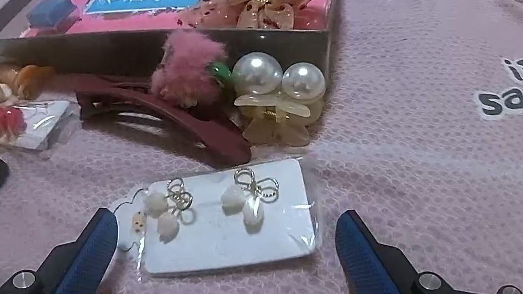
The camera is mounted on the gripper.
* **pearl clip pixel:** (279,94)
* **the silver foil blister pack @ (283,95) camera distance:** not in frame
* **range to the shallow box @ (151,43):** 0.17 m
